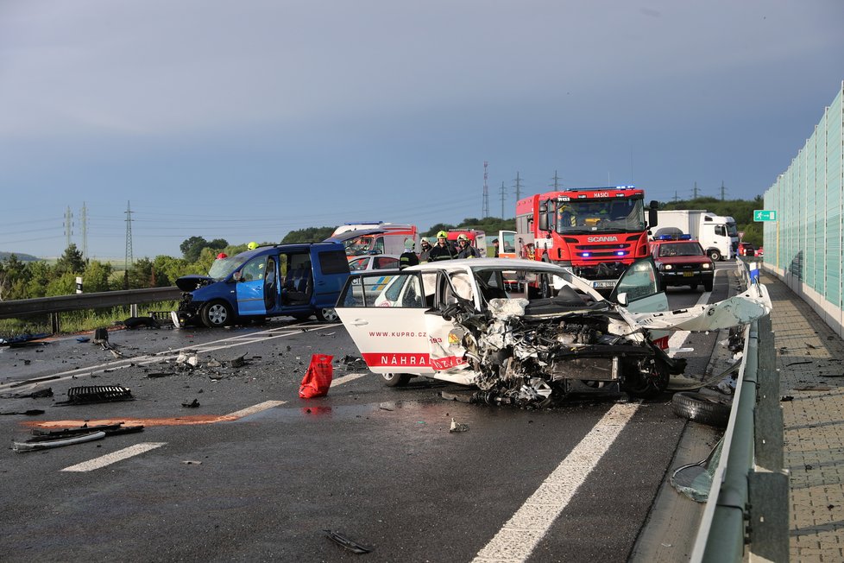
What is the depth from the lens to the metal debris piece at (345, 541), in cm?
457.8
